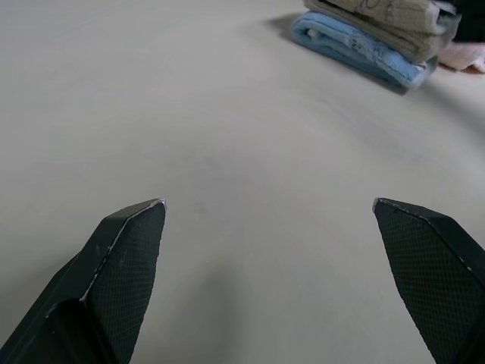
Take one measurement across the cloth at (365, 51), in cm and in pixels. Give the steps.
Actual size ≈ 16.8 cm
Edges: (292, 23), (427, 76)
Apparent size = √((427 - 292)² + (76 - 23)²) = 145 px
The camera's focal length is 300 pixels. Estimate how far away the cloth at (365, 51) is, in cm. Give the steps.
Distance = focal length · actual size / apparent size = 300 · 16.8 / 145 = 34.8 cm
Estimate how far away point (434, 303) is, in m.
0.07
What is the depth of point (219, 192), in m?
0.16
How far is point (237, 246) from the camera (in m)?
0.14
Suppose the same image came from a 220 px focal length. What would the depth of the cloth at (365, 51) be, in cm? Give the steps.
Distance = focal length · actual size / apparent size = 220 · 16.8 / 145 = 25.5 cm
